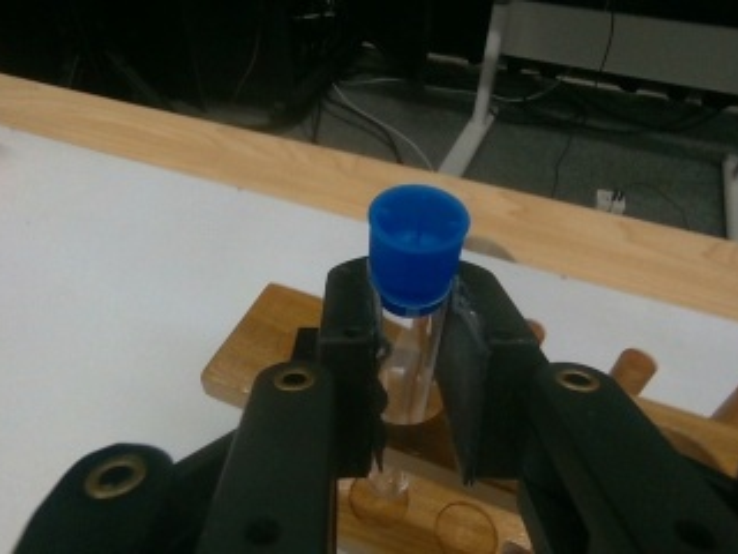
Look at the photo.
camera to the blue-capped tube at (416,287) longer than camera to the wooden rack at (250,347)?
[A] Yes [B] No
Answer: B
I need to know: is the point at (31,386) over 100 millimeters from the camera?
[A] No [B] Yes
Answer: B
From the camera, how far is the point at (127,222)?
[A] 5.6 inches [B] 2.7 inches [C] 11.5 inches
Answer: C
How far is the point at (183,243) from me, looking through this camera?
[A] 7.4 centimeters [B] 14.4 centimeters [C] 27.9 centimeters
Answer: C
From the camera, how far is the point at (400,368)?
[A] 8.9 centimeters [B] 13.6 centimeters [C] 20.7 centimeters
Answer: A
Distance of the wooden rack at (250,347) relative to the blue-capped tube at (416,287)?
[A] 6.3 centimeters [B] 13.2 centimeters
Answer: A
